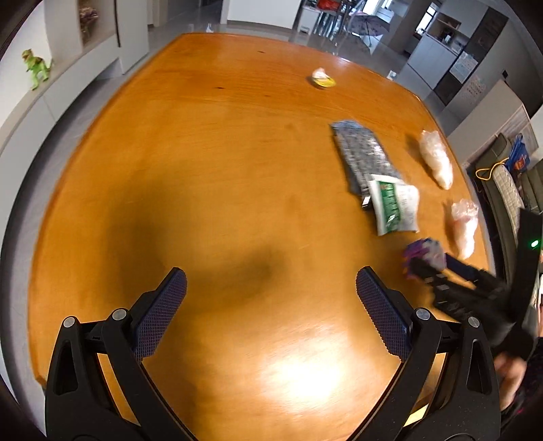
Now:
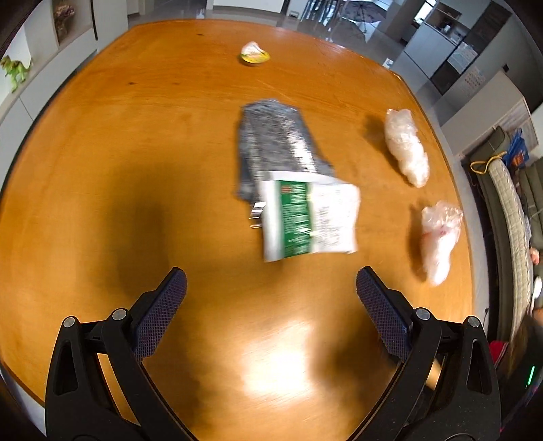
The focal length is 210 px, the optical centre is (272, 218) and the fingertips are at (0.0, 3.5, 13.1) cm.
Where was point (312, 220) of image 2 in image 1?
[399, 208]
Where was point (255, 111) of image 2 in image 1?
[345, 129]
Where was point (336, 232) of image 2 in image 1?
[411, 216]
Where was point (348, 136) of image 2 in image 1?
[399, 151]
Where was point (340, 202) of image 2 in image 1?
[411, 196]
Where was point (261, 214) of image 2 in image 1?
[371, 203]
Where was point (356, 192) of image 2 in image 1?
[417, 190]
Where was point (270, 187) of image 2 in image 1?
[374, 185]
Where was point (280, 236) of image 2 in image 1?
[384, 218]
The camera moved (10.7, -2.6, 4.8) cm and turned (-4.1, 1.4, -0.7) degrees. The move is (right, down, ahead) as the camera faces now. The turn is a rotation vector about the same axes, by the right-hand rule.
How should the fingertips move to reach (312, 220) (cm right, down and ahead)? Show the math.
Match in image 1: (399, 208)
Lens distortion: too large to triangulate
Estimated depth ≈ 16.4 cm
Right of the camera = (x − centre x) × depth ÷ focal length = (312 − 272) × 16.4 ÷ 210 = 3.1 cm
Down from the camera = (y − centre y) × depth ÷ focal length = (220 − 218) × 16.4 ÷ 210 = 0.2 cm
Offset = (right, down, depth) − fingertips = (3.1, 0.2, 16.4) − (0.0, 3.5, 13.1) = (3.1, -3.3, 3.3) cm
Between the fingers? no
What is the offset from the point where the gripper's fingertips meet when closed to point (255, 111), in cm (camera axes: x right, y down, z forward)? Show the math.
Match in image 1: (345, 129)
Lens distortion: too large to triangulate
Estimated depth ≈ 19.7 cm
Right of the camera ≈ -1.8 cm
Down from the camera ≈ -11.1 cm
Offset = (right, down, depth) − fingertips = (-1.8, -11.1, 19.7) − (0.0, 3.5, 13.1) = (-1.8, -14.6, 6.6) cm
Between the fingers? no
